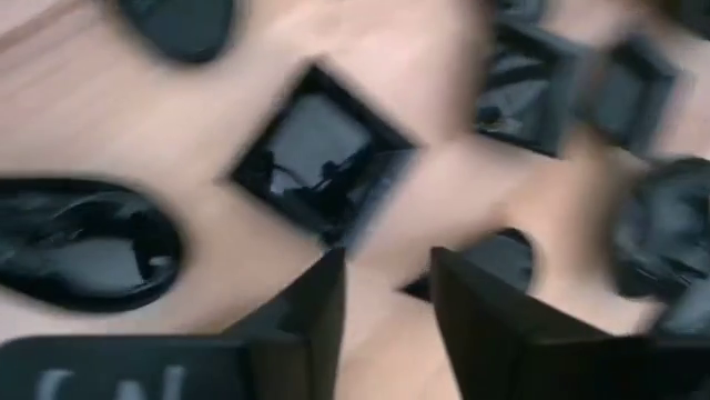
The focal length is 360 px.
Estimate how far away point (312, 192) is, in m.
0.159
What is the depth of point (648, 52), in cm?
21.7
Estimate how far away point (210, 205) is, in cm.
15.4
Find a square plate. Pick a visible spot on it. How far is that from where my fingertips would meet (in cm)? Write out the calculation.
Where the fingertips would meet: pixel (391, 266), depth ≈ 11.0 cm
Square plate: pixel (322, 166), depth ≈ 16.1 cm
Ahead = object depth - fingertip depth = 16.1 - 11.0 = 5.1 cm
Right of the fingertips ≈ -2.6 cm
Down from the fingertips ≈ -3.6 cm
Straight-line distance = sqrt(ahead^2 + right^2 + down^2) = sqrt(5.1^2 + (-2.6)^2 + (-3.6)^2) = 6.8 cm
